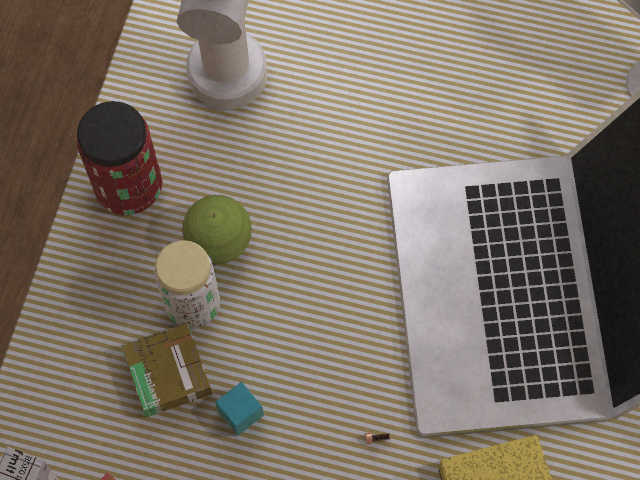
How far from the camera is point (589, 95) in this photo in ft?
5.92

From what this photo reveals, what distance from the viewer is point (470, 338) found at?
167.7 cm

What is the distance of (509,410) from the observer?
164.4 centimetres

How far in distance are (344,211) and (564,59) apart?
1.105ft

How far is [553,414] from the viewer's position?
164.2cm

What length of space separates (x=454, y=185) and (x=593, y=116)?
0.644ft

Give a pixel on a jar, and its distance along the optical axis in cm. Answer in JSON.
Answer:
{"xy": [187, 284], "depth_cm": 158.8}

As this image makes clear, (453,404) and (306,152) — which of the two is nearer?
(453,404)

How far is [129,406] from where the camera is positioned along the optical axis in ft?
5.46

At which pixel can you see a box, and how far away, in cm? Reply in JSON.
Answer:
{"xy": [166, 370], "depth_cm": 165.2}

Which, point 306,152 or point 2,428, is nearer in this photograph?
point 2,428

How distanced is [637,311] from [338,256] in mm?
349

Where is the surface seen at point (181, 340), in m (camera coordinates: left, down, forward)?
(0.155, 0.112, 1.665)

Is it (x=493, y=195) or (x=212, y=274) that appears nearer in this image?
(x=212, y=274)

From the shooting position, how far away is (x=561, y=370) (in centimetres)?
166.0

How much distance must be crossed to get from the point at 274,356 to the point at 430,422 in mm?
192

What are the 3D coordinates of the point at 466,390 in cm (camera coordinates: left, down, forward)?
(-16.3, 16.7, 165.4)

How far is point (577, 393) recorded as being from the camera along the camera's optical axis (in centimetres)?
165.1

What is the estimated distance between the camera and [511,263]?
170.9cm
